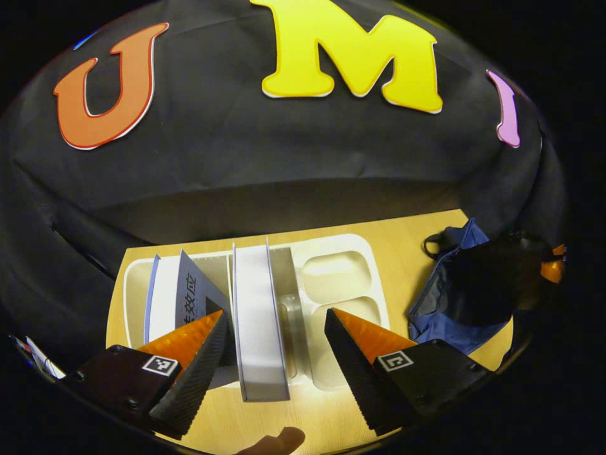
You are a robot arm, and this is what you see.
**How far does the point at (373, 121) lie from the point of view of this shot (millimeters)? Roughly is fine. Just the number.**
289

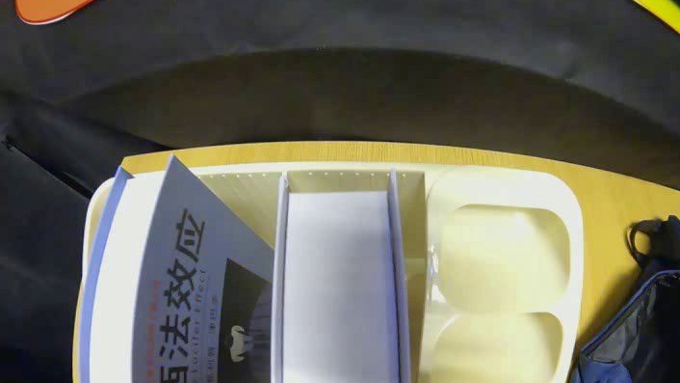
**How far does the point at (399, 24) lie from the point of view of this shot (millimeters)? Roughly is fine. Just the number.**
229

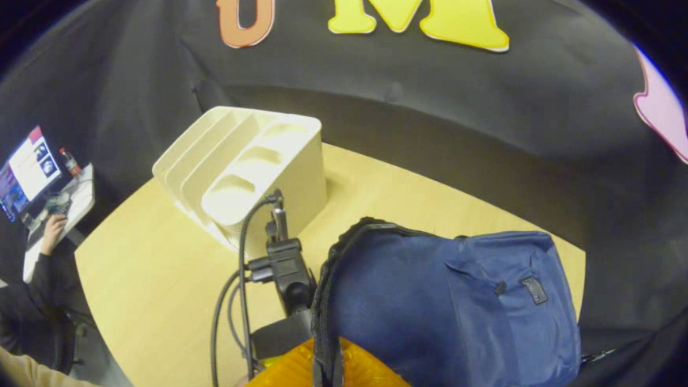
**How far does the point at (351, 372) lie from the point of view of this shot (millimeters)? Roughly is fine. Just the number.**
87

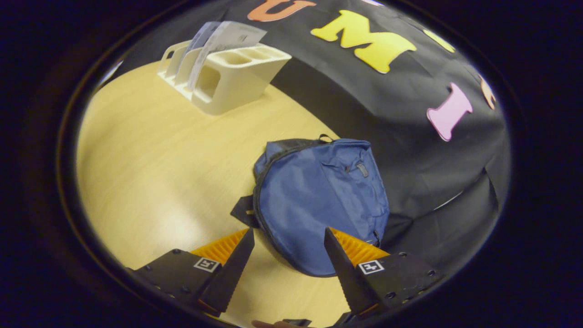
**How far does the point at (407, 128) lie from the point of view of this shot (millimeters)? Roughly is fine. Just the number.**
407

